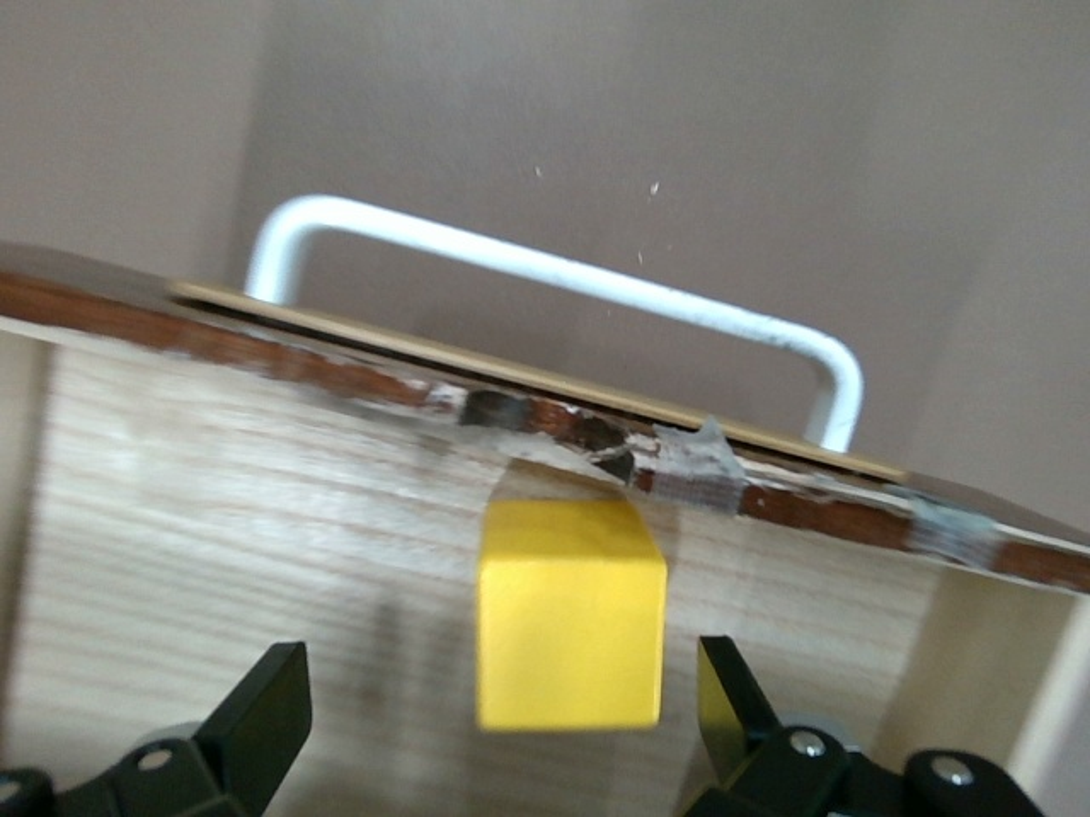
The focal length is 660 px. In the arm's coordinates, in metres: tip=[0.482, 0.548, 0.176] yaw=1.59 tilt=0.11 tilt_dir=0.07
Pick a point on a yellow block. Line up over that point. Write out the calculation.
Yellow block: at (569, 613)
Going straight down, the gripper lands at: (505, 650)
Offset right in the picture ≈ 0.015 m
Offset up in the picture ≈ 0.017 m
Picture right, in the arm's axes = (cos(yaw), sin(yaw)) = (cos(1.59), sin(1.59)) = (-0.019, 1.000)
Picture up, in the arm's axes = (-sin(yaw), cos(yaw)) = (-1.000, -0.019)
Move = offset right × picture right + offset up × picture up = 0.015 × (-0.019, 1.000) + 0.017 × (-1.000, -0.019) = (-0.017, 0.015) m
New position = tip + move = (0.482, 0.548) + (-0.017, 0.015) = (0.465, 0.563) m
Length of the move = √((-0.017)² + 0.015²) = 0.023 m
Lined up before the move (within 0.02 m)? 0.023 ≥ 0.02, so no
